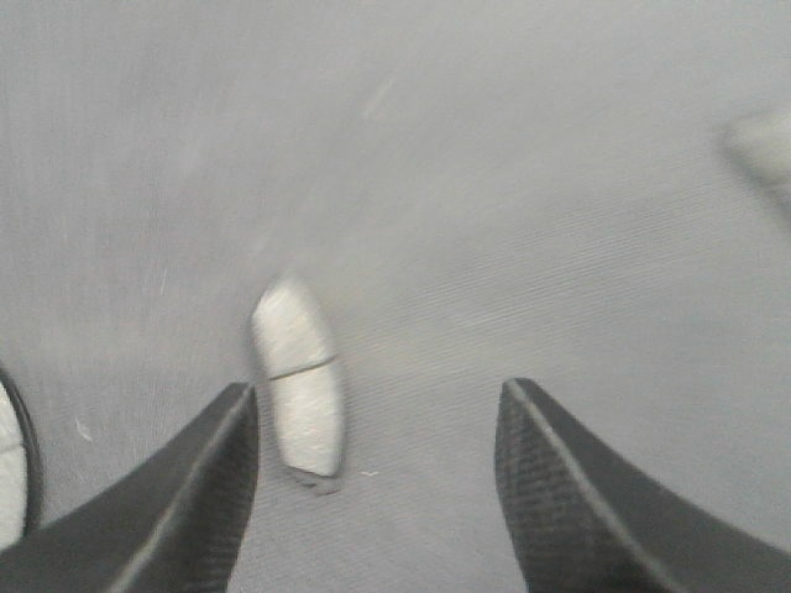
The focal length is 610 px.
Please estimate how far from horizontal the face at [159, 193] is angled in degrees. 0
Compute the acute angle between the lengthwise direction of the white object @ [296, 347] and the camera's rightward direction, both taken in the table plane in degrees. 72
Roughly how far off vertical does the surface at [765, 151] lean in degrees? 80
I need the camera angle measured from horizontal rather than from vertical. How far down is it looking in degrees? 69
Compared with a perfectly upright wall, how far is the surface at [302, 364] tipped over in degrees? 89
